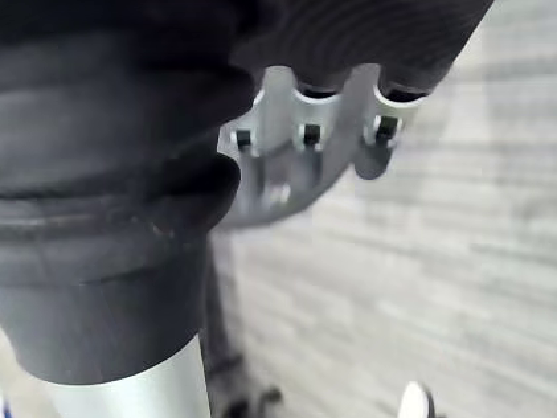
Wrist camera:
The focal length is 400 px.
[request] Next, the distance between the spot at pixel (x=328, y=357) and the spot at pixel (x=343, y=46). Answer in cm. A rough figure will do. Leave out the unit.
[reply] 125
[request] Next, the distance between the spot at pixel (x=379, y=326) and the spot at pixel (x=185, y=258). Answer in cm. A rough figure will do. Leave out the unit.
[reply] 101
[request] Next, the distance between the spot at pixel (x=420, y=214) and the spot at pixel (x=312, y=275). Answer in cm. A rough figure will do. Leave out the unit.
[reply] 46
